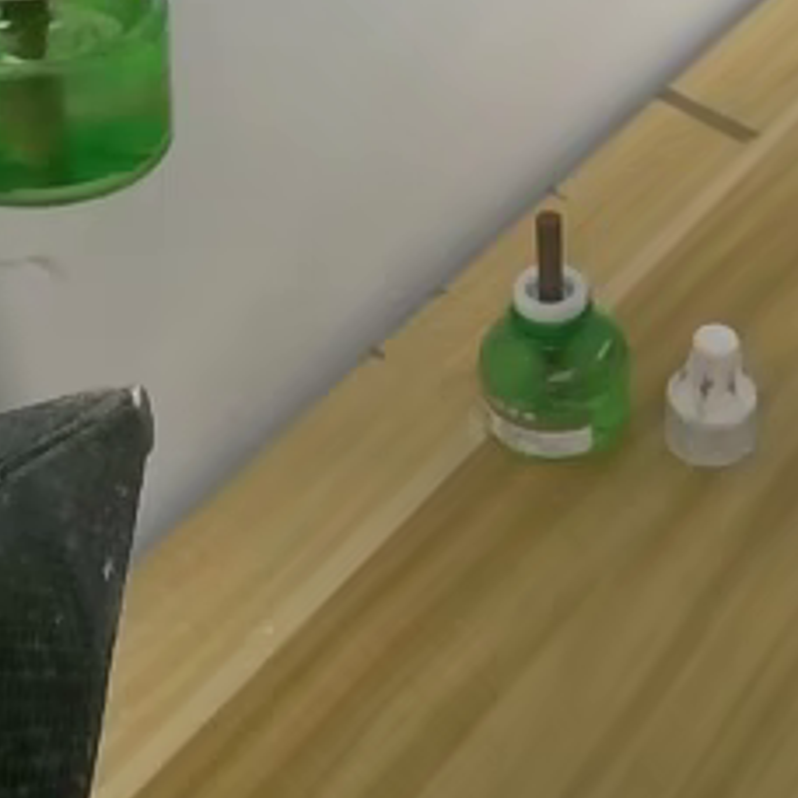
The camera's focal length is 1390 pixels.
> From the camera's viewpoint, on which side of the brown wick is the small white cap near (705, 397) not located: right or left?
left
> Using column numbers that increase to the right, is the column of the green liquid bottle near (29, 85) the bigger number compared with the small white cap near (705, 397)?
no
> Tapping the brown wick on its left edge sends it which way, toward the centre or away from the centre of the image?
away from the centre
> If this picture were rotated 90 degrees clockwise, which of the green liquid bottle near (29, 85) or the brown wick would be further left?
the brown wick
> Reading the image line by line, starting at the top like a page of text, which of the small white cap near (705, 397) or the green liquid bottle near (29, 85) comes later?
the small white cap
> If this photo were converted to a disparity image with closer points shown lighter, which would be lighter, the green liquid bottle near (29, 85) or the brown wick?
the green liquid bottle
